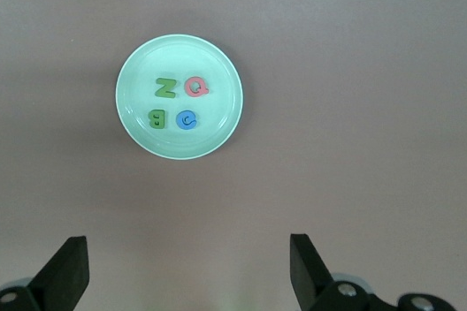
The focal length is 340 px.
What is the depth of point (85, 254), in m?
0.144
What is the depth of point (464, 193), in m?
0.579
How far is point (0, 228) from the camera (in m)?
0.625
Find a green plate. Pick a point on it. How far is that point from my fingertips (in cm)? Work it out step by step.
Where the fingertips would meet: pixel (189, 240), depth ≈ 16.4 cm
Green plate: pixel (179, 92), depth ≈ 55.2 cm
Forward = object depth − fingertip depth = 55.2 − 16.4 = 38.8 cm
Right of the fingertips ≈ -4.1 cm
Down from the fingertips ≈ -9.8 cm
Distance = √(forward² + right² + down²) = √(38.8² + (-4.1)² + (-9.8)²) = 40.2 cm
